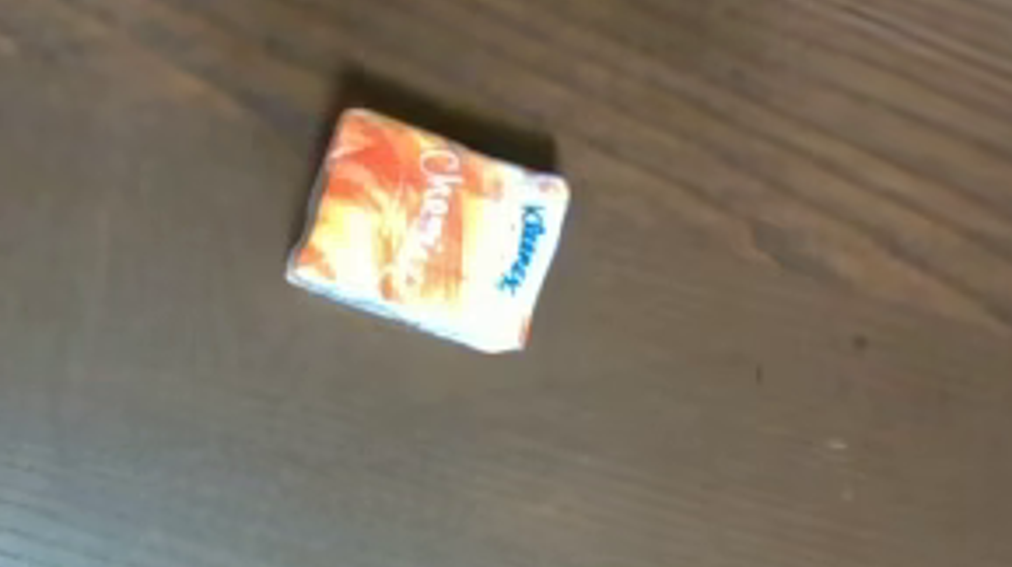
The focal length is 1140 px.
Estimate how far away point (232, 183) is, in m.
0.355
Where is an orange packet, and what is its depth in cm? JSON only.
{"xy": [428, 239], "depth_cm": 33.4}
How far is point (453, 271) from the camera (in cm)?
33.6
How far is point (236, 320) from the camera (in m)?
0.357
